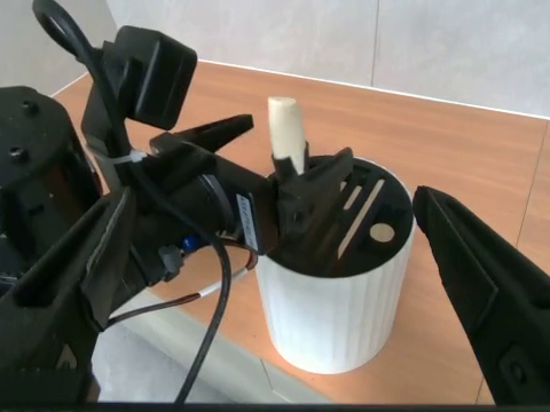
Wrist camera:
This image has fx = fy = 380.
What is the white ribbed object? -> It is a round container with a black slotted top.
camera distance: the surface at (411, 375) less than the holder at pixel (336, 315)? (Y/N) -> N.
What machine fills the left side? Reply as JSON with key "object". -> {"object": "robot arm"}
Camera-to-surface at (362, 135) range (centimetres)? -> 69.7 centimeters.
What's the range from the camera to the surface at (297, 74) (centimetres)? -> 84.3 centimeters.
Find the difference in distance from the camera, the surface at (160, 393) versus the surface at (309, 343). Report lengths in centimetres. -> 82.9 centimeters.
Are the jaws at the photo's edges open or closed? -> They are open.
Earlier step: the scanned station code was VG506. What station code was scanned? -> VG506
